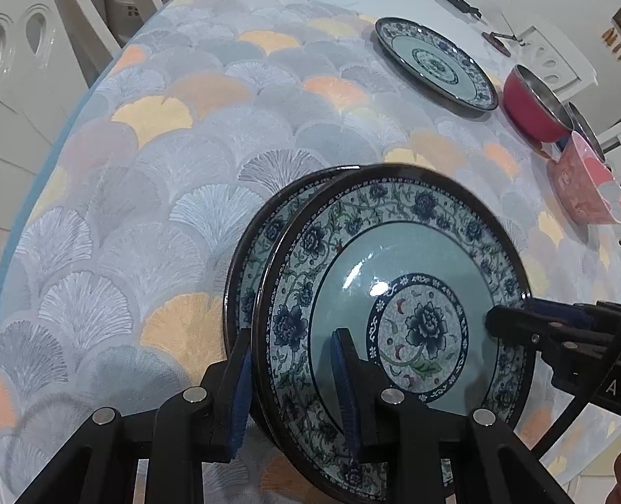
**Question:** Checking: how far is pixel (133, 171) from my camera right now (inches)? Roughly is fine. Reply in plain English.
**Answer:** Looking through the camera, pixel (133, 171) is about 6 in away.

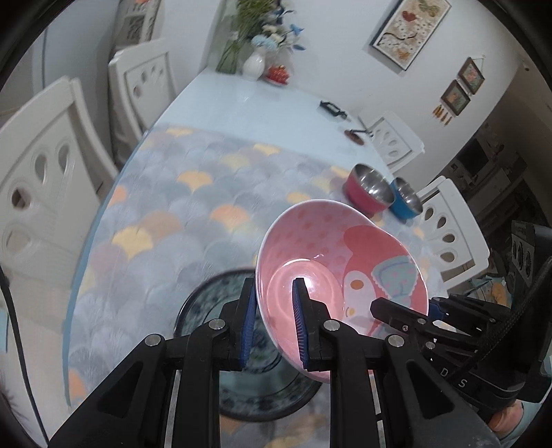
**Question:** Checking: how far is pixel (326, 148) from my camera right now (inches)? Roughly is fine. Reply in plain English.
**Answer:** Looking through the camera, pixel (326, 148) is about 23 in away.

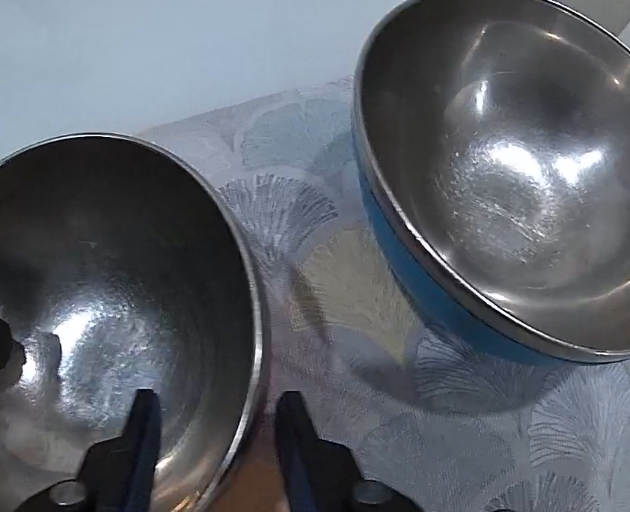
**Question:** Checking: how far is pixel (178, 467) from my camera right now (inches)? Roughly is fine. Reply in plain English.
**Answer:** Looking through the camera, pixel (178, 467) is about 5 in away.

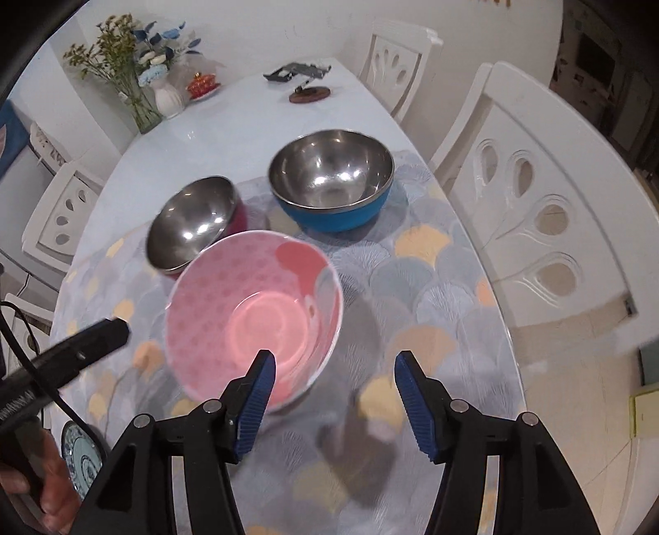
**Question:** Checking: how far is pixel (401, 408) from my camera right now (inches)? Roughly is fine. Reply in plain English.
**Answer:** Looking through the camera, pixel (401, 408) is about 7 in away.

